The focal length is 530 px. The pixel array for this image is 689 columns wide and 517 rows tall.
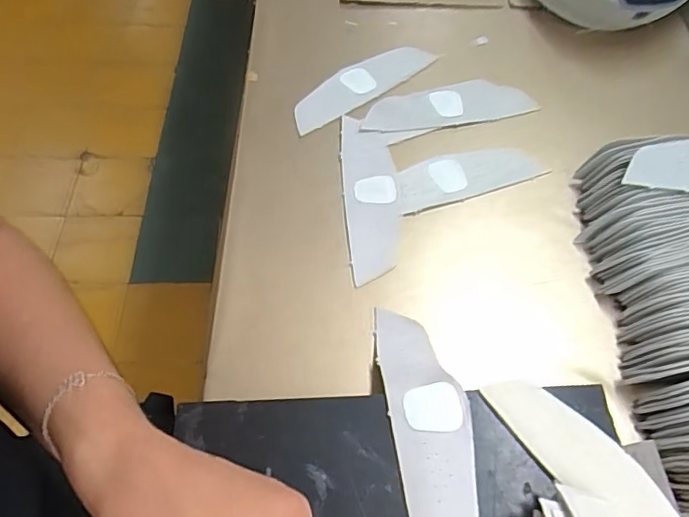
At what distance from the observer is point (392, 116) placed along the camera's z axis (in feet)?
1.804

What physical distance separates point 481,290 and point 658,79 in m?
0.363

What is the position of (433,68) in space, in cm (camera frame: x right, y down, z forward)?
(9.9, -21.3, 59.3)

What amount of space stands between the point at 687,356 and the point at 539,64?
1.225 feet

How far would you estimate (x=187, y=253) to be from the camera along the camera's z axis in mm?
1371

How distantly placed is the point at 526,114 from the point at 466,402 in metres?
0.332

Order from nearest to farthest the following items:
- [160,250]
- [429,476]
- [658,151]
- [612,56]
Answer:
[429,476]
[658,151]
[612,56]
[160,250]

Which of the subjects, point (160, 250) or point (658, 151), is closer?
point (658, 151)

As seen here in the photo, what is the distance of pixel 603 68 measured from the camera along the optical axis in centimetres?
60.6

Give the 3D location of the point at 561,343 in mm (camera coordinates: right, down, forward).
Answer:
(176, 69, 431)

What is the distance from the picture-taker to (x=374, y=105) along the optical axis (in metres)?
0.560

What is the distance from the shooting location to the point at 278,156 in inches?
21.02

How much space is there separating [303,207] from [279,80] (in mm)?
176

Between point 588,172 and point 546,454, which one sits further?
point 588,172

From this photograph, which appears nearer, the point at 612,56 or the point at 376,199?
the point at 376,199

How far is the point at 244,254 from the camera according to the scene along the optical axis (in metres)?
0.473

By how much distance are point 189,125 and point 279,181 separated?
3.809 feet

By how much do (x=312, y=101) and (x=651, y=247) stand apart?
35.0 centimetres

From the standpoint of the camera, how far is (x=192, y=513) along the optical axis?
0.190 metres

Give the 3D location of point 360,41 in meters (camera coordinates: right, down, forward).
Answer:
(0.020, -0.264, 0.646)

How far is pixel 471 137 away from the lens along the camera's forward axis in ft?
1.769

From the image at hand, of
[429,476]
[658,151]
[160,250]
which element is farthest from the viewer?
[160,250]

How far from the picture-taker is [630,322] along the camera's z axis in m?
0.421
